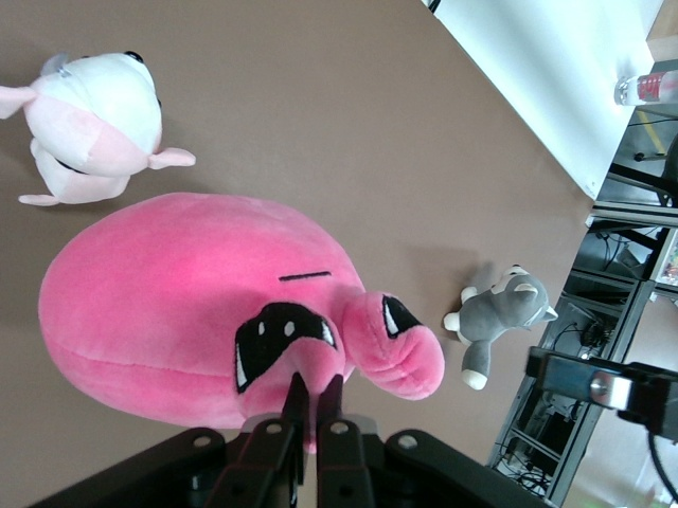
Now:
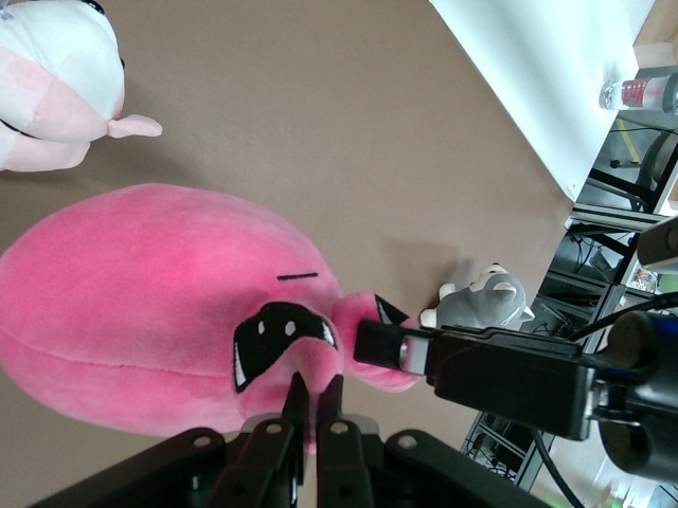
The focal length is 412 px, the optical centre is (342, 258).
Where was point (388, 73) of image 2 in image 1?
[399, 88]
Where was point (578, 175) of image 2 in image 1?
[597, 172]
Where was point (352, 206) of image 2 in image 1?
[371, 217]
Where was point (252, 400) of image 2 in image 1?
moved
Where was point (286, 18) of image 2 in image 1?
[301, 46]
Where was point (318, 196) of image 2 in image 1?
[338, 209]
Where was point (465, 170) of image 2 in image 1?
[480, 176]
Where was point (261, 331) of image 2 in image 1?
moved
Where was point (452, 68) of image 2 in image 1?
[462, 78]
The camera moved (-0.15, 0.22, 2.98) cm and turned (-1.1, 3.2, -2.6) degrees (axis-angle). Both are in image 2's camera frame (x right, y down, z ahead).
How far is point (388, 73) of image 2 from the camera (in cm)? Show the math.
Same point in image 1: (399, 88)
Lens distortion: small
Without the rotation = (399, 88) rotated by (1.1, -3.2, 2.6) degrees = (384, 82)
Parallax in y = 82 - 73 = 9 px, too small to triangulate
Estimated depth ≈ 66.0 cm
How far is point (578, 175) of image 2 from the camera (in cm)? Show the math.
Same point in image 1: (597, 172)
Lens distortion: small
Without the rotation = (597, 172) rotated by (1.1, -3.2, 2.6) degrees = (571, 177)
Parallax in x = 571 - 578 = -7 px, too small to triangulate
Estimated depth ≈ 112.4 cm
